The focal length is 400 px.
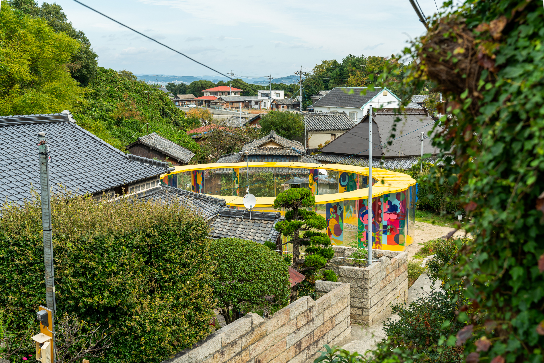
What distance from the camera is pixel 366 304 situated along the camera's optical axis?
33.8 feet

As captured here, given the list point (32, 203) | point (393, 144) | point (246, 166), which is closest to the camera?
point (32, 203)

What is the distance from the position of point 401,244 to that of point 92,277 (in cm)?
1468

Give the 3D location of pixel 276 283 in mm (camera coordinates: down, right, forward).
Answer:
(1970, 97, 7727)

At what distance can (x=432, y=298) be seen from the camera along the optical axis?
22.7 ft

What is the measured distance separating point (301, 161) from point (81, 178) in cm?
1799

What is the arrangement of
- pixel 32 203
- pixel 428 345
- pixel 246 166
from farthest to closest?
pixel 246 166 > pixel 32 203 > pixel 428 345

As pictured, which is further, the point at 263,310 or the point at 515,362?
the point at 263,310

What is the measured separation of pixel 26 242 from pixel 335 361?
188 inches

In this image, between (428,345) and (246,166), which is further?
(246,166)

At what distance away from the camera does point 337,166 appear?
21391 millimetres

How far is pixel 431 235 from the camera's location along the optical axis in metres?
20.4

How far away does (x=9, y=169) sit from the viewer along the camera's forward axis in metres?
8.75

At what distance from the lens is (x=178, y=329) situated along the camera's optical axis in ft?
19.6

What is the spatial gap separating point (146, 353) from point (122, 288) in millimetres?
1017

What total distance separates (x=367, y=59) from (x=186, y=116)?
34.4 m

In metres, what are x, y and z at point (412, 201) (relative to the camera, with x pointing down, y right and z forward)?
(0.97, 6.64, 18.83)

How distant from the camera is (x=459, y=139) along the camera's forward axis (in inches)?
91.9

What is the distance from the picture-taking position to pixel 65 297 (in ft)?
18.6

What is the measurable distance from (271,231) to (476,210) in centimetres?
909

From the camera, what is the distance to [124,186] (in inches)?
416

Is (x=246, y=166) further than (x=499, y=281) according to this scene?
Yes

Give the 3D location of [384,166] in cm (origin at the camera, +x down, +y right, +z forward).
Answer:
(-98, 727, 2580)
